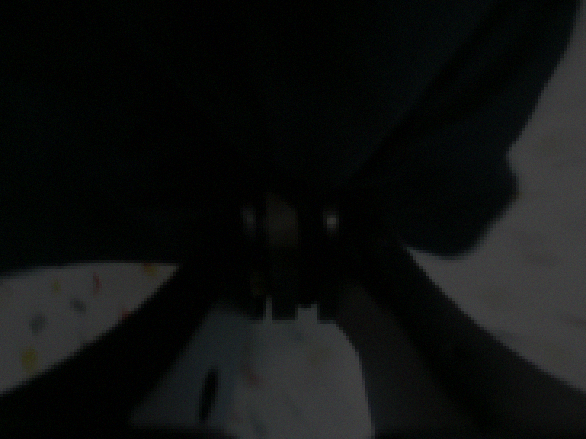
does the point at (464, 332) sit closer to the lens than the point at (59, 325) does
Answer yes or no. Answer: Yes.
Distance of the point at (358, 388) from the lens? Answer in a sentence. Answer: The point at (358, 388) has a depth from the camera of 17.9 centimeters.
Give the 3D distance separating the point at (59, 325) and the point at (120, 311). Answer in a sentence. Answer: Measured point to point, the point at (59, 325) and the point at (120, 311) are 3.9 centimeters apart.
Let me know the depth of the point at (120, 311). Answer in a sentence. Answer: The distance between the lens and the point at (120, 311) is 18.1 centimeters.
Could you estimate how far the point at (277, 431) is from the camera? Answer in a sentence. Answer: Seen from the camera, the point at (277, 431) lies at a depth of 18.4 centimeters.
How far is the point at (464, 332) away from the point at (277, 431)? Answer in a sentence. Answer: Going straight from the point at (464, 332) to the point at (277, 431) covers 15.6 centimeters.
